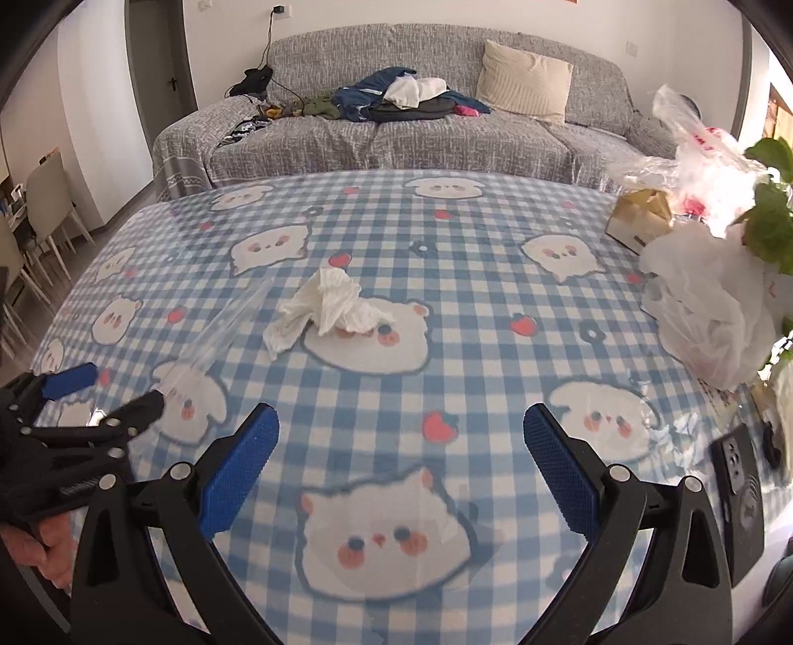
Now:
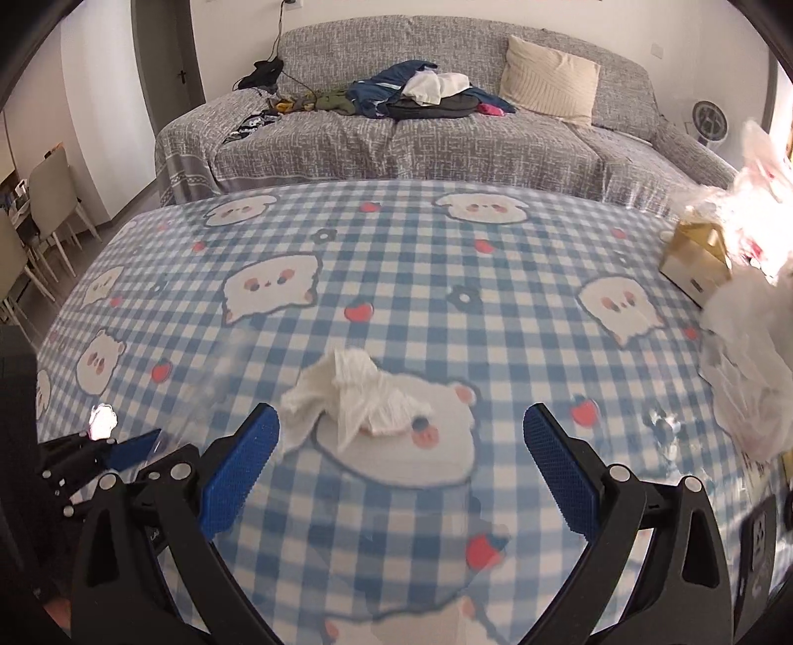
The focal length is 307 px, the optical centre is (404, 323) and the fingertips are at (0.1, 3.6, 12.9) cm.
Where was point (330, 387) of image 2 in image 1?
[316, 296]
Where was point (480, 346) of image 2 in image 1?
[434, 279]
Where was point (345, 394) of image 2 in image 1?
[326, 295]
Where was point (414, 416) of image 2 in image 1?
[379, 321]
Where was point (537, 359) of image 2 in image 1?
[481, 288]
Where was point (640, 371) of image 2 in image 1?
[577, 300]
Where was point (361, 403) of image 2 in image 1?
[337, 301]
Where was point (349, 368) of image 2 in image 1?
[330, 278]
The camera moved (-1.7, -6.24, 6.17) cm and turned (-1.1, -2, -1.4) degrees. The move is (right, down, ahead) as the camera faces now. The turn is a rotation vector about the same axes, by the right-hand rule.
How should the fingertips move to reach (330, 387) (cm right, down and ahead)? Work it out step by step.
In image 1: (316, 296)
Lens distortion: small
Without the rotation = (316, 296) rotated by (1.1, 2, 1.4) degrees = (328, 288)
Shift in y = 288 - 387 = -99 px
Pixels from centre = 288 - 323 = -35 px
Depth = (focal length × move down - pixels from centre × move ahead) / shift = (307 × (-6.24) - (-35) × 6.17) / (-99) = (-1915.68 - (-215.95)) / (-99) = -1699.73 / (-99) = 17.2 cm
Right of the camera ≈ -4.3 cm
Down from the camera ≈ 3.7 cm
Offset = (right, down, depth) - fingertips = (-4.3, 3.7, 17.2) - (0.1, 3.6, 12.9) = (-4.4, 0.1, 4.3) cm
Between the fingers? no
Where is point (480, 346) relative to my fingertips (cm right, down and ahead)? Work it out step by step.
In image 1: (434, 279)
Lens distortion: small
Without the rotation = (434, 279) rotated by (1.1, 2, 1.4) degrees = (446, 274)
Shift in y = 274 - 346 = -72 px
Pixels from centre = 274 - 323 = -49 px
Depth = (focal length × move down - pixels from centre × move ahead) / shift = (307 × (-6.24) - (-49) × 6.17) / (-72) = (-1915.68 - (-302.33)) / (-72) = -1613.35 / (-72) = 22.4 cm
Right of the camera ≈ 5.7 cm
Down from the camera ≈ 1.8 cm
Offset = (right, down, depth) - fingertips = (5.7, 1.8, 22.4) - (0.1, 3.6, 12.9) = (5.6, -1.8, 9.5) cm
Between the fingers? no
